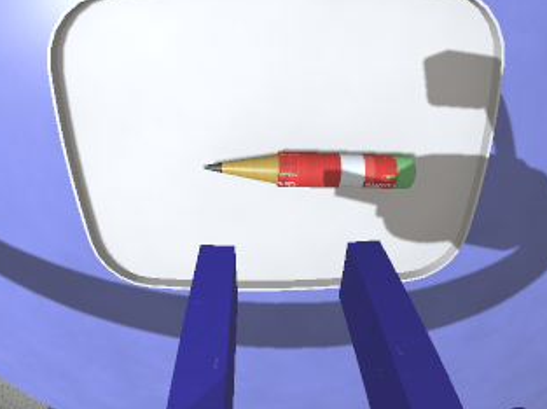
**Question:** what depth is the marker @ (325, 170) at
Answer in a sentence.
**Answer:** It's 17.2 cm away.

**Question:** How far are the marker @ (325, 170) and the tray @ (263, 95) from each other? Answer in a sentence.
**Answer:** My estimate is 5.1 cm.

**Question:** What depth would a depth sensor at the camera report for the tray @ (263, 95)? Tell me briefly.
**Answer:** Approximately 16.9 cm.

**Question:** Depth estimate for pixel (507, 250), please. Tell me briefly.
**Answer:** Close to 23.8 cm.

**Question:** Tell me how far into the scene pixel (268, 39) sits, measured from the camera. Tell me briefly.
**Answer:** 15.4 cm or so.

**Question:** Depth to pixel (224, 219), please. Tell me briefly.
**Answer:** Somewhere near 20.8 cm.

